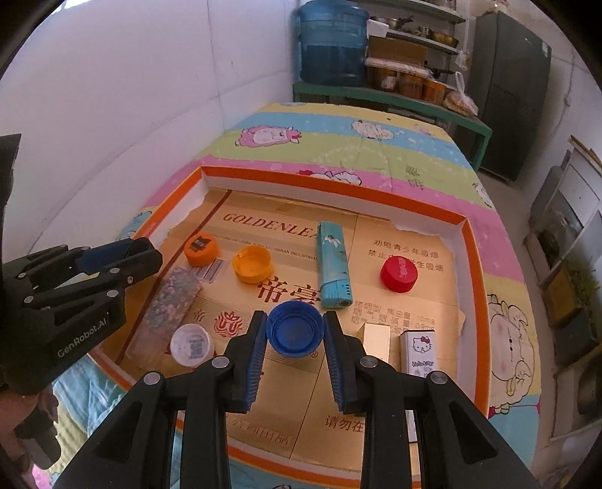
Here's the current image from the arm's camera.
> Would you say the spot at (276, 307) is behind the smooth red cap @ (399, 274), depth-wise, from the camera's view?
No.
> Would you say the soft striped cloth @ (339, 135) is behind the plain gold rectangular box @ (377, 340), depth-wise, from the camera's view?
Yes.
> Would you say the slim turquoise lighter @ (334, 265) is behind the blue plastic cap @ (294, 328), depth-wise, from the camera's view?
Yes.
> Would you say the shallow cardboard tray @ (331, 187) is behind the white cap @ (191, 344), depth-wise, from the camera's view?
Yes.
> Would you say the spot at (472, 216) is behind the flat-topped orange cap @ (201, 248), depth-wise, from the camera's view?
Yes.
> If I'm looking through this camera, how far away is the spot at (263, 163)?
0.303 m.
